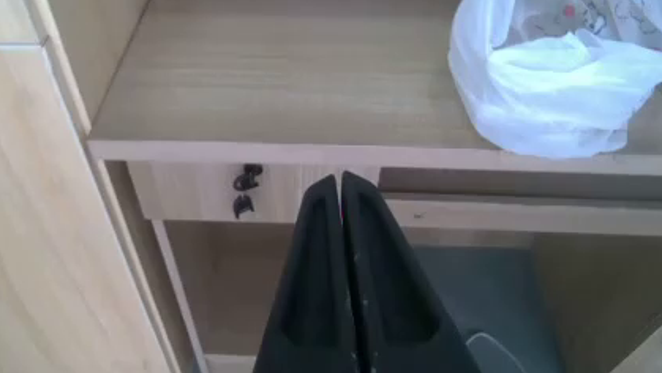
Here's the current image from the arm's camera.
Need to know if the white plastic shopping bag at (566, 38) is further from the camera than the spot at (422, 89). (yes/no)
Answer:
no
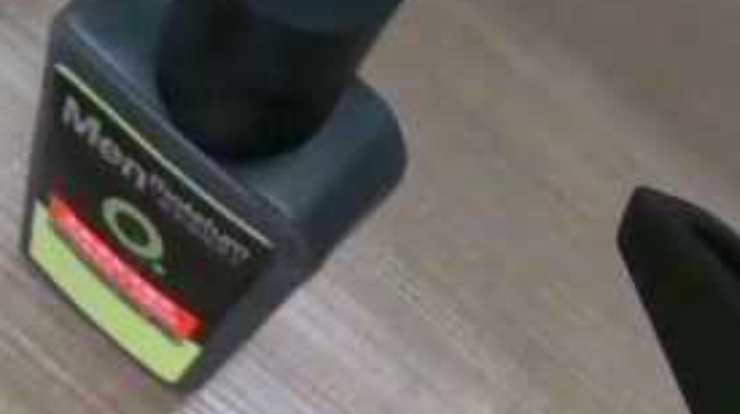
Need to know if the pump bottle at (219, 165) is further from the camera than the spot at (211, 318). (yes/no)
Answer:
no
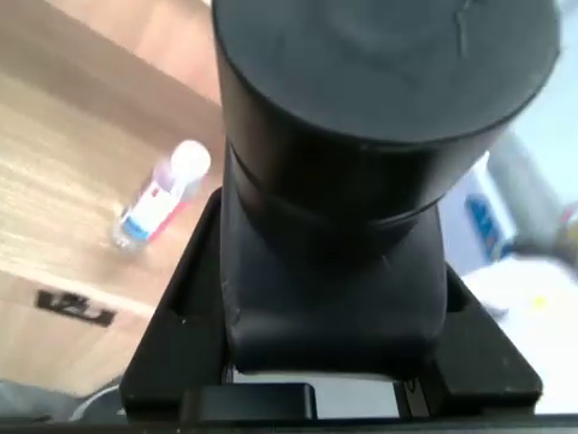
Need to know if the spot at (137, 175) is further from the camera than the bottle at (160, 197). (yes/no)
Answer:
yes
